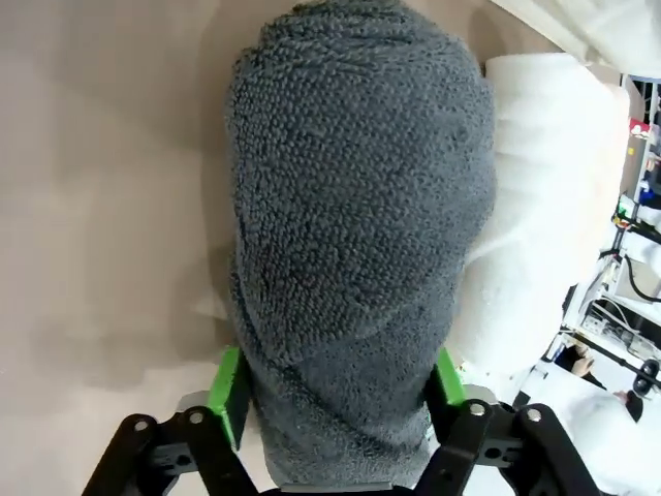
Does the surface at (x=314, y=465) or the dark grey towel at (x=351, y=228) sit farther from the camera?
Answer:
The surface at (x=314, y=465).
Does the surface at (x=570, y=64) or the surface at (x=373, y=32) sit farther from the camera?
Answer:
The surface at (x=570, y=64).
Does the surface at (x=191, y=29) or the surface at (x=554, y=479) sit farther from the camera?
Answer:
The surface at (x=191, y=29).
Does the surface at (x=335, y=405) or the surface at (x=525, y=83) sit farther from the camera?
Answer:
The surface at (x=525, y=83).
